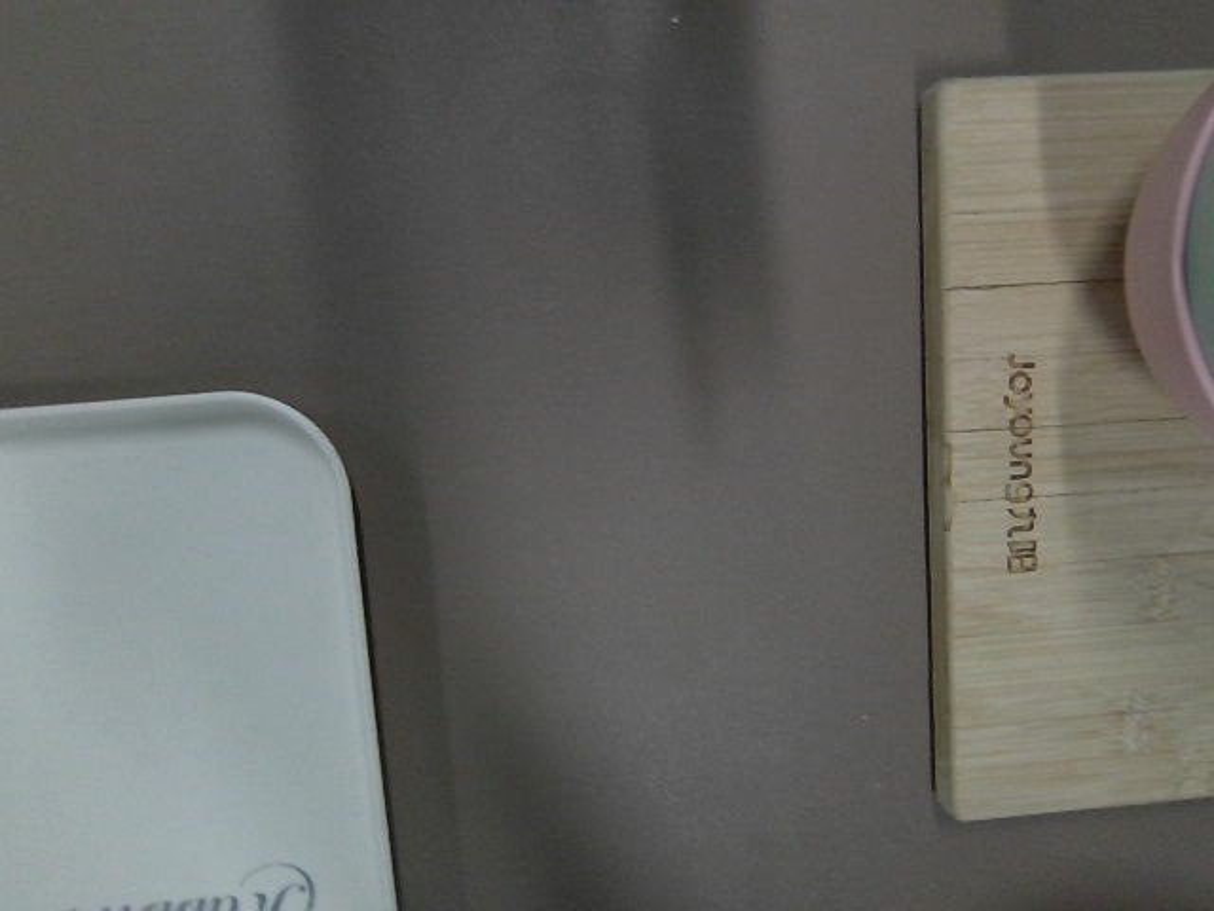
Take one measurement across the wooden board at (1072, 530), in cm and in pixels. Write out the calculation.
Real size ≈ 23.5 cm
Endpoints: (1067, 76), (1076, 807)
Apparent size = √((1076 − 1067)² + (807 − 76)²) = 731 px
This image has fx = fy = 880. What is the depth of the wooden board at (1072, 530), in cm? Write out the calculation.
Depth = focal length × real size ÷ apparent size = 880 × 23.5 ÷ 731 = 28.3 cm
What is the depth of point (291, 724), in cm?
29.0
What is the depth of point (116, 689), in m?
0.287
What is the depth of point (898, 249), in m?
0.282
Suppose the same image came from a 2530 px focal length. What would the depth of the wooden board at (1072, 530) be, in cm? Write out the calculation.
Depth = focal length × real size ÷ apparent size = 2530 × 23.5 ÷ 731 = 81.3 cm
